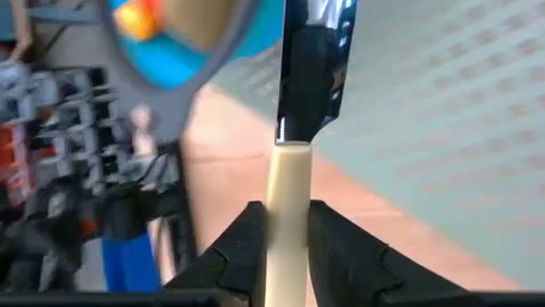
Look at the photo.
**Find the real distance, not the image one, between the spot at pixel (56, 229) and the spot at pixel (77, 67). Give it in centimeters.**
198.1

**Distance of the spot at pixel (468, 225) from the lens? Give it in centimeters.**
17.7

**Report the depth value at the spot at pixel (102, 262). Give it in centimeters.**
233.3

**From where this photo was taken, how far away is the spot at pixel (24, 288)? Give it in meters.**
0.384

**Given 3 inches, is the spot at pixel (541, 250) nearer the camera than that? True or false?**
false

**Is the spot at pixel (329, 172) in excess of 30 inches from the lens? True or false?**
false

